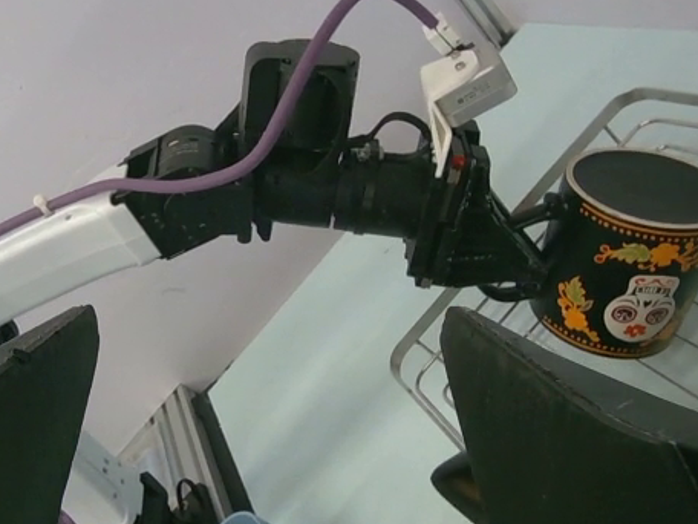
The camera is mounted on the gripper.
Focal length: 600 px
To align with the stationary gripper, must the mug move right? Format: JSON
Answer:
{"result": false}
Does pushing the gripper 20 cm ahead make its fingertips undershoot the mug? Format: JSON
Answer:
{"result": false}
